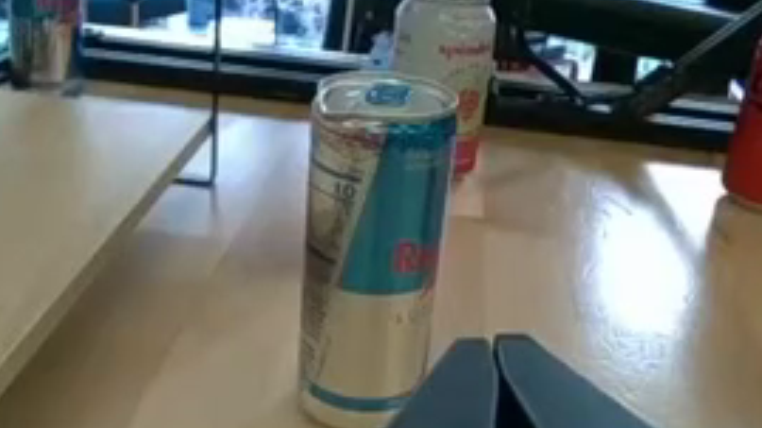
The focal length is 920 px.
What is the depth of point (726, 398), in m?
0.413
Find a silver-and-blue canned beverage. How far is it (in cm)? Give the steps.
Position in the image: (383, 114)
Edge pixels: (306, 247), (436, 255)
Apparent size = sqrt((436 - 306)^2 + (255 - 247)^2) = 130 px
Physical size ≈ 4.8 cm
Distance from the camera = focal length * physical size / apparent size = 920 * 4.8 / 130 = 34.0 cm
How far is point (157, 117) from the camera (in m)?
0.550
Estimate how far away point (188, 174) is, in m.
0.590
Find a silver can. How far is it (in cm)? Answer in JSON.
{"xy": [440, 18], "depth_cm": 57.5}
